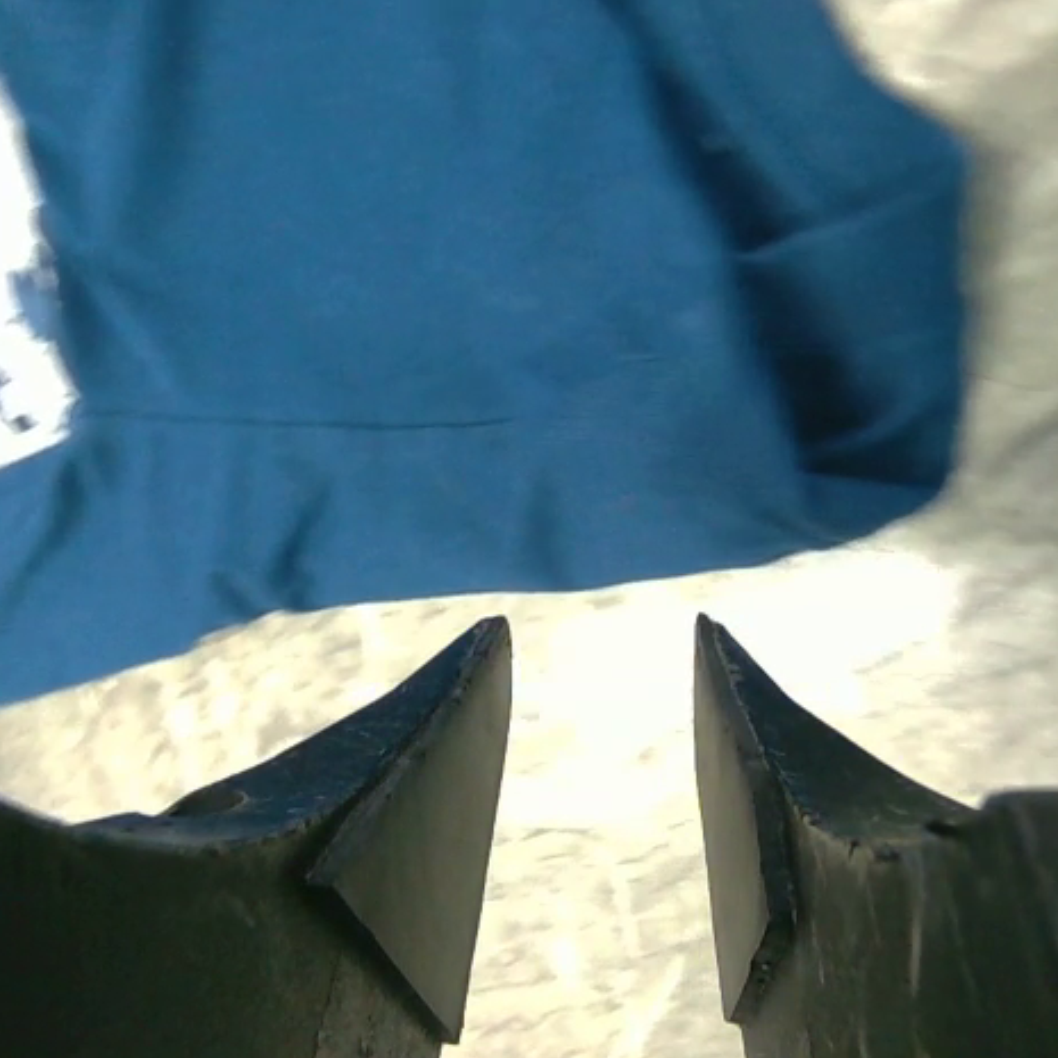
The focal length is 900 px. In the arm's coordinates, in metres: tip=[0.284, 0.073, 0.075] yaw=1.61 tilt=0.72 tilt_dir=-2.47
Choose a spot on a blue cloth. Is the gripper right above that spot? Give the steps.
Blue cloth: at (433, 333)
Where the gripper would land: (731, 542)
Gap right in the picture ≈ -0.079 m
Gap up in the picture ≈ 0.042 m
Picture right, in the arm's axes = (cos(yaw), sin(yaw)) = (cos(1.61), sin(1.61)) = (-0.039, 0.999)
Picture up, in the arm's axes = (-sin(yaw), cos(yaw)) = (-0.999, -0.039)
Move = gap right × picture right + gap up × picture up = -0.079 × (-0.039, 0.999) + 0.042 × (-0.999, -0.039) = (-0.039, -0.081) m
Goal = tip + move = (0.284, 0.073) + (-0.039, -0.081) = (0.245, -0.008) m
Distance to move = √((-0.039)² + (-0.081)²) = 0.090 m
Lined up (within 0.02 m)? 0.090 ≥ 0.02, so no
